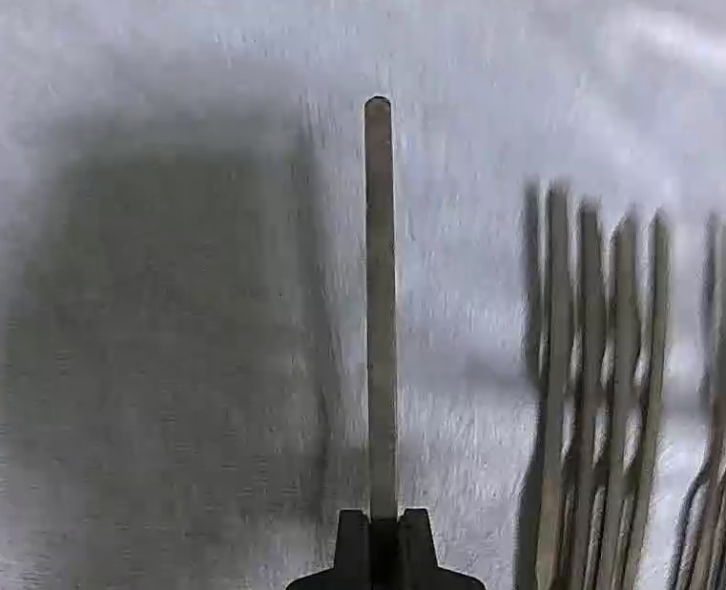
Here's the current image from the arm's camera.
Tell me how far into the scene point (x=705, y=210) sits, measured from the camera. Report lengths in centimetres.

20.7 centimeters.

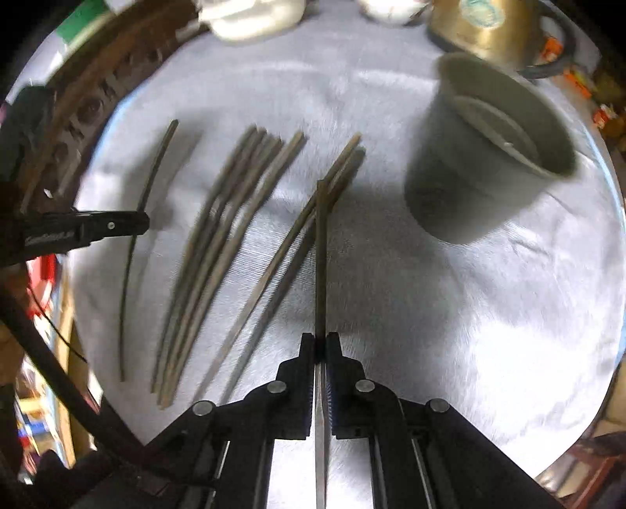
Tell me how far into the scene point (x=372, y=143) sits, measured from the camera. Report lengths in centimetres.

16.3 centimeters.

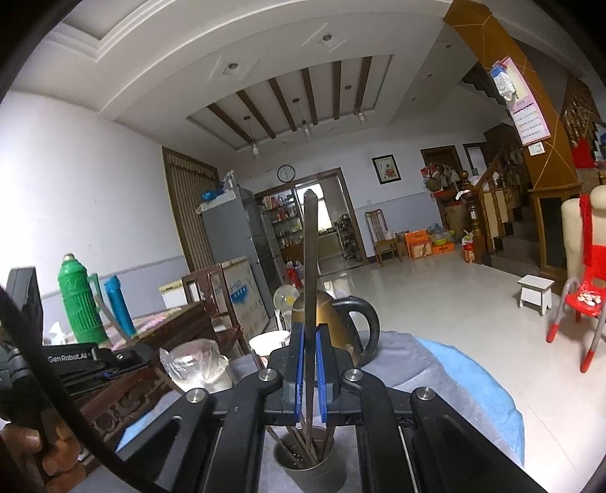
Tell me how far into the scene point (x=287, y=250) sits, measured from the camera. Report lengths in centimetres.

473.3 centimeters.

